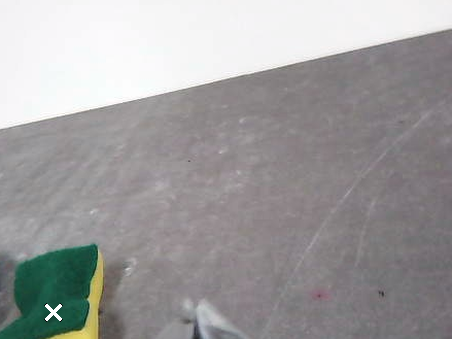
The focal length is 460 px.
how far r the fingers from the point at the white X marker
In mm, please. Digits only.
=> 200
